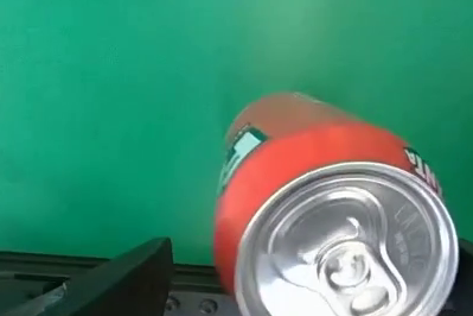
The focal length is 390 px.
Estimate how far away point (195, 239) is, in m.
0.22
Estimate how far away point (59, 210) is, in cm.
20.7
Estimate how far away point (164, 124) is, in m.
0.20
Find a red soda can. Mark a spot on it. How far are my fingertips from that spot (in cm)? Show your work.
Where the fingertips would meet: pixel (309, 253), depth ≈ 11.0 cm
Red soda can: pixel (336, 254), depth ≈ 9.1 cm
Ahead = object depth - fingertip depth = 9.1 - 11.0 = -1.9 cm
Right of the fingertips ≈ 0.5 cm
Down from the fingertips ≈ -0.3 cm
Straight-line distance = √(ahead² + right² + down²) = √((-1.9)² + 0.5² + (-0.3)²) = 2.0 cm
